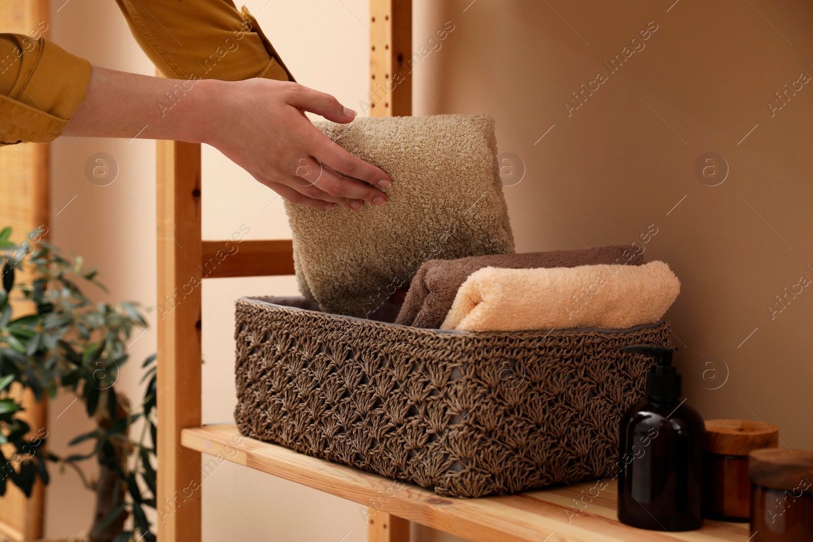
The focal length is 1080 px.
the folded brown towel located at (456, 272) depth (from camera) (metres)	1.022
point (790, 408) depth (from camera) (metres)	1.071
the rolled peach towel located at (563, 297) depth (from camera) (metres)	1.005
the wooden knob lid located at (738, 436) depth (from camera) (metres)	0.949
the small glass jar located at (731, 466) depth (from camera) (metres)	0.954
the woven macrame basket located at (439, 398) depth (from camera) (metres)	1.003
